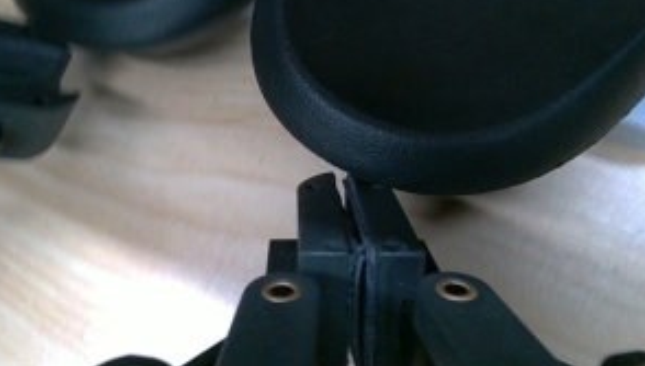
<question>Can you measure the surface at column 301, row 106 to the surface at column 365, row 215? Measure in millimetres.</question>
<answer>22 mm</answer>
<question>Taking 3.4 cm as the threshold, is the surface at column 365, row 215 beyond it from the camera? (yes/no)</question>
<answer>Yes</answer>
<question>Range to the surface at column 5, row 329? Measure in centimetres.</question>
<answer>14 cm</answer>
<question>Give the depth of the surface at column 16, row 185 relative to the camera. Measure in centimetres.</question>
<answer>15 cm</answer>
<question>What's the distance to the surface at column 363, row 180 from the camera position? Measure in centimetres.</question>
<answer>9 cm</answer>
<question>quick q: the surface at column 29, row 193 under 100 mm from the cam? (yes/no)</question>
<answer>No</answer>
